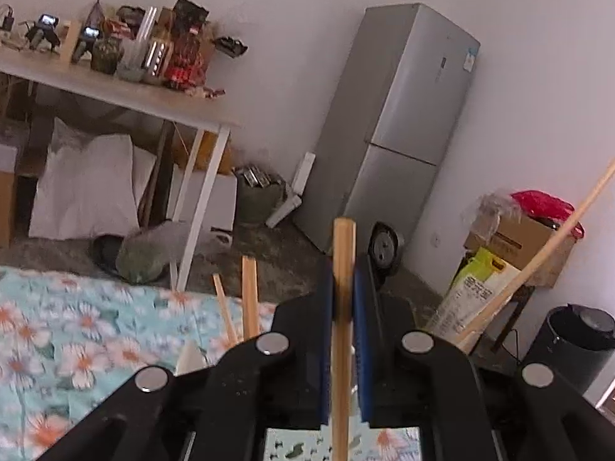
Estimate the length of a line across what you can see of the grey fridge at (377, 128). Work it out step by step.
Actual size ≈ 78.7 cm
Edges: (329, 111), (444, 153)
Size in pixels = √((444 - 329)² + (153 - 111)²) = 122 px
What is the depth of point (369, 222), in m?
2.282
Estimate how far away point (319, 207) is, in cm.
238.0
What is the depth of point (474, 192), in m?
2.217
